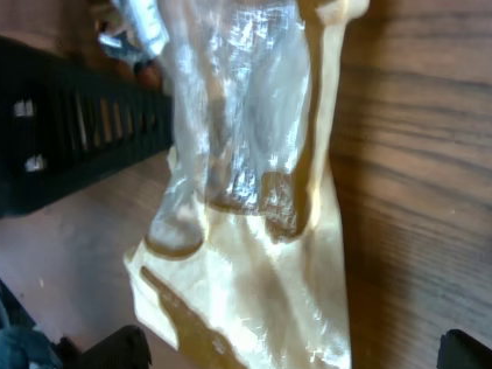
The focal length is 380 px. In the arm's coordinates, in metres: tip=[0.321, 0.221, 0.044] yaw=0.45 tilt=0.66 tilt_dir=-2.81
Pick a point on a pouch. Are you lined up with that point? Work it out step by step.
Pouch: at (248, 235)
Where the gripper would land, going straight down: (395, 266)
Offset right in the image ≈ -0.041 m
Offset up in the image ≈ 0.011 m
Image right, in the arm's axes = (cos(yaw), sin(yaw)) = (cos(0.45), sin(0.45)) = (0.900, 0.435)
Image up, in the arm's axes = (-sin(yaw), cos(yaw)) = (-0.435, 0.900)
Move = offset right × image right + offset up × image up = -0.041 × (0.900, 0.435) + 0.011 × (-0.435, 0.900) = (-0.042, -0.008) m
New position = tip + move = (0.321, 0.221) + (-0.042, -0.008) = (0.279, 0.213) m
Length of the move = √((-0.042)² + (-0.008)²) = 0.043 m
Lined up (within 0.02 m)? 0.043 ≥ 0.02, so no
